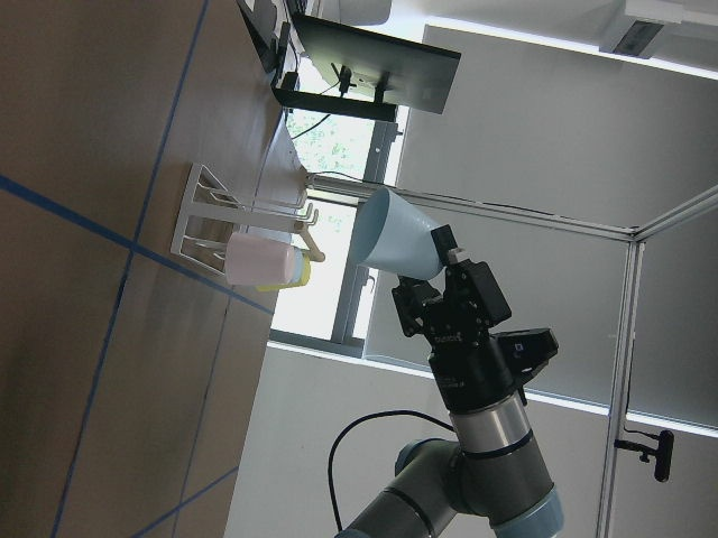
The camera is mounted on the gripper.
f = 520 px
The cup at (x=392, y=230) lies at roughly 542 mm from the camera.
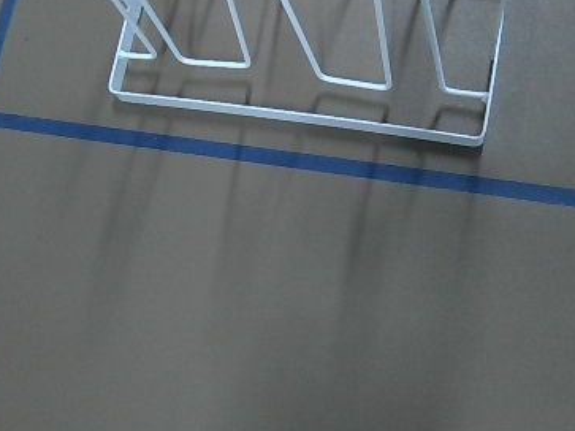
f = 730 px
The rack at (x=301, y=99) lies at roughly 440 mm from the camera.
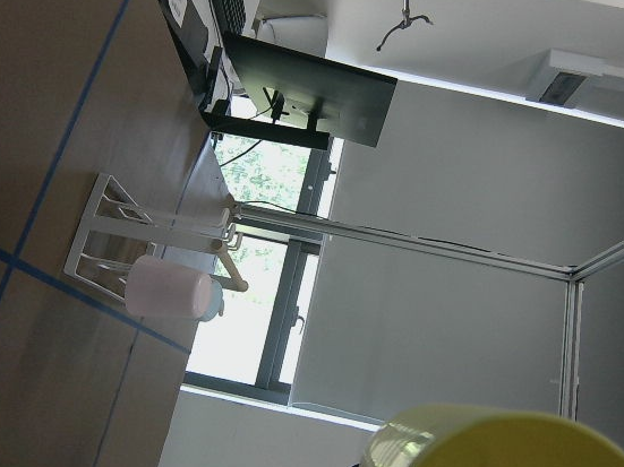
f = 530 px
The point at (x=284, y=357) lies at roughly 2634 mm from the camera.
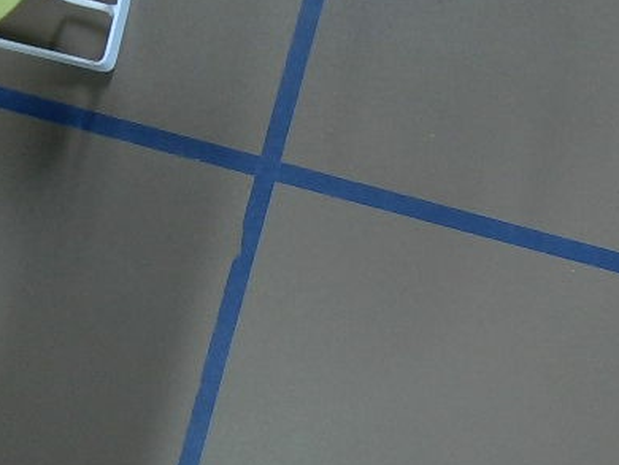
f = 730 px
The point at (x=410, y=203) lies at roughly 355 mm from the camera.
